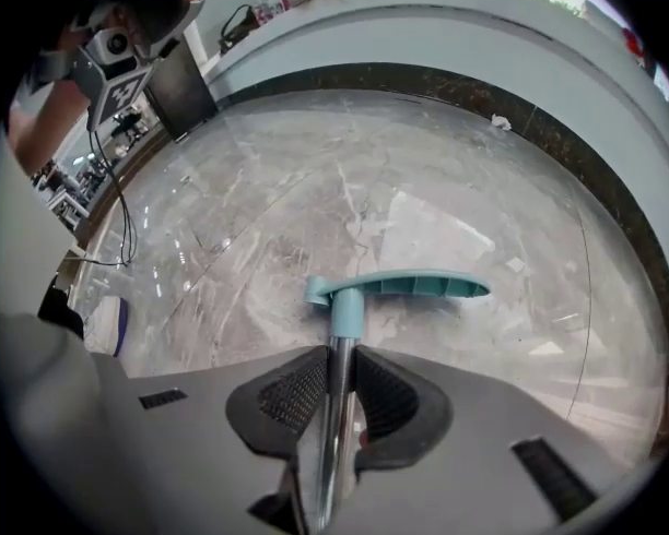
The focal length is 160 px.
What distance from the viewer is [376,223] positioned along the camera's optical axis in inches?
6.03

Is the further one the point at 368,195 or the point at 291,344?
the point at 368,195

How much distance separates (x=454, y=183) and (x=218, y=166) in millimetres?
409

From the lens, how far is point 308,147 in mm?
236

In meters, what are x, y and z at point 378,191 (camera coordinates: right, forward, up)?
(0.049, 0.172, 0.085)

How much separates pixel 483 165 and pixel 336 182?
24.6 centimetres

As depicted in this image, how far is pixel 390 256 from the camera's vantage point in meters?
0.137

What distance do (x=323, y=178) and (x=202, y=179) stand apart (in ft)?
0.833

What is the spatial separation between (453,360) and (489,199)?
198 mm

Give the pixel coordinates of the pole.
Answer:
(335, 420)

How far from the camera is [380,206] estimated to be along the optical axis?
0.161m

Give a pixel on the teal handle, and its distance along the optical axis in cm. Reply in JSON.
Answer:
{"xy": [409, 287], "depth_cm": 10.1}

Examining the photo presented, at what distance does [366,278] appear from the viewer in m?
0.099

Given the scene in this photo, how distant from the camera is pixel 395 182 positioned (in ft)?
0.576

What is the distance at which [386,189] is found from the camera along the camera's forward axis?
0.564 ft

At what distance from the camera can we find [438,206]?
15.4cm

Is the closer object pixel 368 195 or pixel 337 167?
pixel 368 195

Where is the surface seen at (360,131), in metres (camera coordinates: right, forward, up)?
(0.045, 0.247, 0.248)

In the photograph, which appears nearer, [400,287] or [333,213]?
[400,287]
